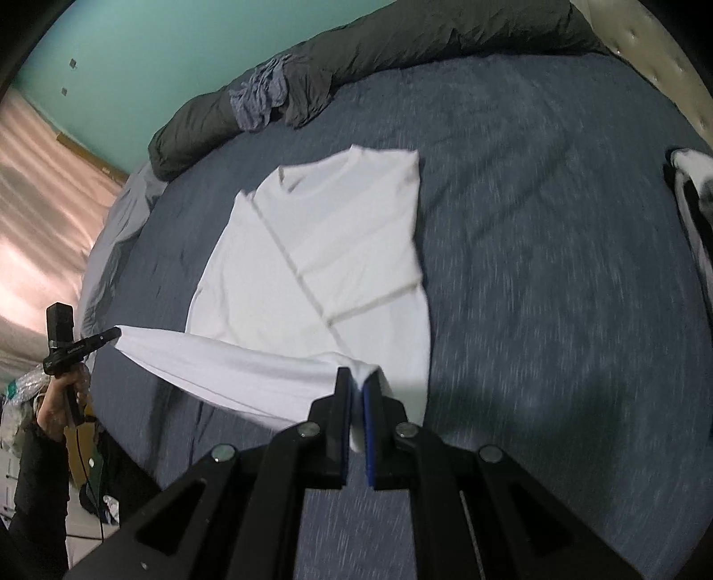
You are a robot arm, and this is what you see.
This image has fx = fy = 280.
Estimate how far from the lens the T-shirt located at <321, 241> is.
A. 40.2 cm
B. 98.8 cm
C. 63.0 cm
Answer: A.
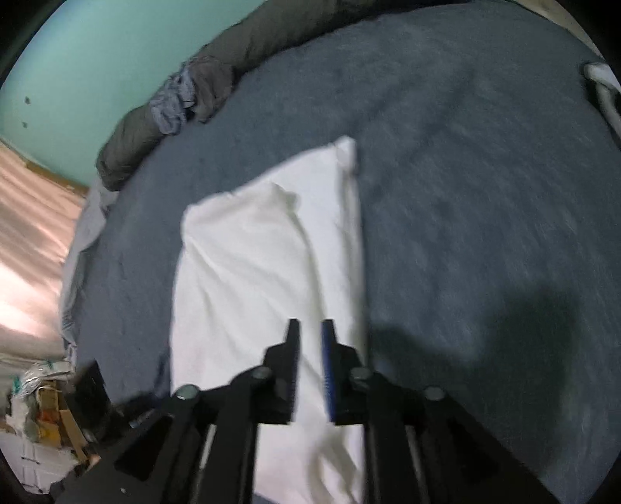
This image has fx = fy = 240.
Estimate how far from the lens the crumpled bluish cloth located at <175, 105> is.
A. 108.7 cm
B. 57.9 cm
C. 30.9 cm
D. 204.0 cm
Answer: B.
